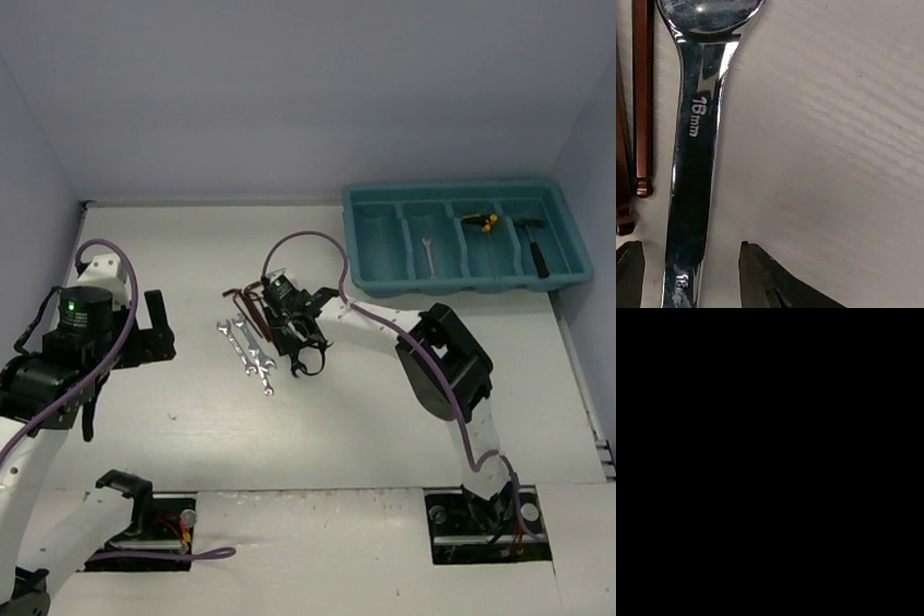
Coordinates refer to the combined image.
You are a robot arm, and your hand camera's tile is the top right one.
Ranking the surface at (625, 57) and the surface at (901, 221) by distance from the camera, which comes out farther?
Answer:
the surface at (901, 221)
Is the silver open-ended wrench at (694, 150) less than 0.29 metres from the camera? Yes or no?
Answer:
yes
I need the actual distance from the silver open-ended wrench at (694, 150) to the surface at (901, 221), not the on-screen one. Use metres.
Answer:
0.074 metres
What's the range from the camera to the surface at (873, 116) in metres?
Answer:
0.143 metres
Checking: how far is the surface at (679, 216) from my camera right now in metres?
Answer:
0.141 metres
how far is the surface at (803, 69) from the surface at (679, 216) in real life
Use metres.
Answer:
0.061 metres
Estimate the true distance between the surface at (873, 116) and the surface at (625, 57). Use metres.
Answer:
0.079 metres
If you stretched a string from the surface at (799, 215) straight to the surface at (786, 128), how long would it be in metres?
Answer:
0.030 metres
